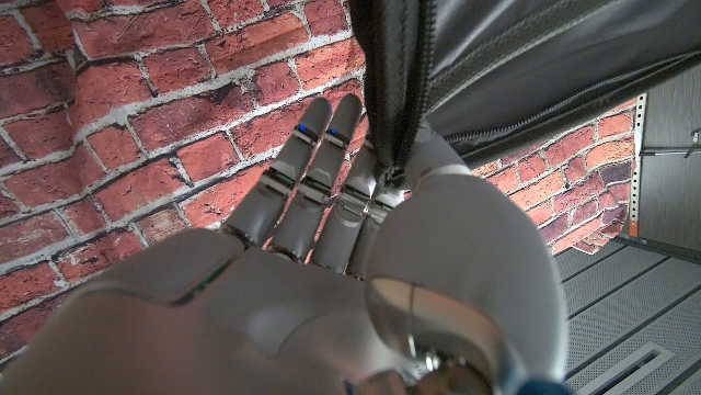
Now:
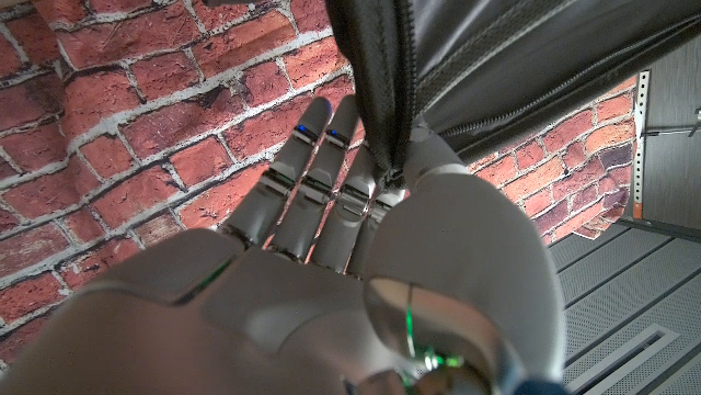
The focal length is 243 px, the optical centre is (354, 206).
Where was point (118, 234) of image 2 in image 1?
[120, 226]
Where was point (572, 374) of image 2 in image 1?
[571, 388]
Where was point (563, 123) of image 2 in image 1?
[565, 137]
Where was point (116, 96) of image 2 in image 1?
[128, 87]
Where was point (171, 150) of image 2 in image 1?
[179, 144]
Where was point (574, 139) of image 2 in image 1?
[575, 154]
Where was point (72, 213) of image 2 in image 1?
[74, 203]
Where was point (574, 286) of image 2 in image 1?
[573, 300]
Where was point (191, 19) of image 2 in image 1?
[206, 16]
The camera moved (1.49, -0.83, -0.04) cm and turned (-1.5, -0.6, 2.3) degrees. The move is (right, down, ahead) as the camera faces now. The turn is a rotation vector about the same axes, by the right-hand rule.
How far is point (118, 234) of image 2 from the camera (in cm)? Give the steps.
In image 1: (120, 226)
Lens distortion: small
Corrected for the turn = (120, 226) rotated by (1.5, 0.6, -2.3) degrees = (126, 229)
Shift in x = 126 - 118 = 8 px, too small to triangulate
Estimated depth: about 46.2 cm
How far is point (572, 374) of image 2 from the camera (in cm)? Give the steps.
In image 1: (571, 388)
Lens distortion: small, but non-square pixels can throw off triangulation
Estimated depth: about 108.2 cm
